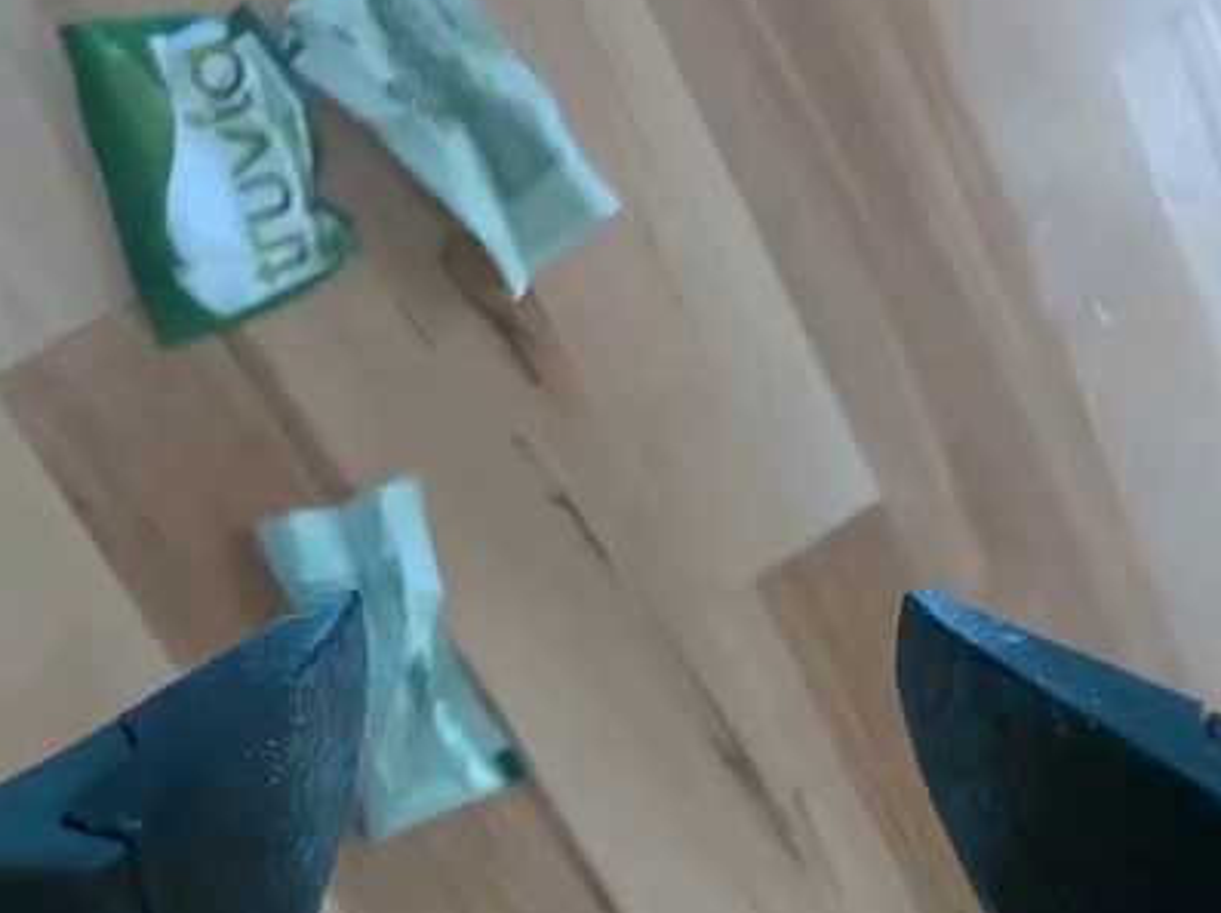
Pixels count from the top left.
The green sachet seen at (238, 238) is at a depth of 16.5 centimetres.
The width across the green sachet seen at (238, 238) works out to 3.3 centimetres.
Lengthwise, the green sachet seen at (238, 238) comes in at around 4.9 centimetres.
